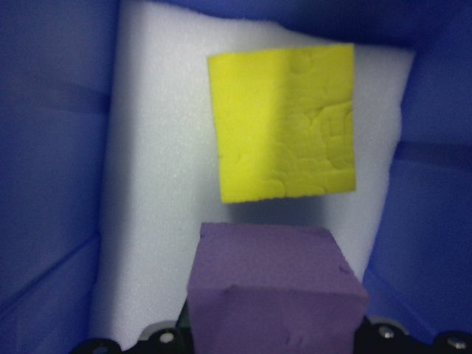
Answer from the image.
| width of the yellow block located at (282,101) | 57 millimetres |
| front-most of the yellow block located at (282,101), the white foam sheet located at (161,187) | the yellow block |
| range to the blue bin located at (57,42) | 138 millimetres |
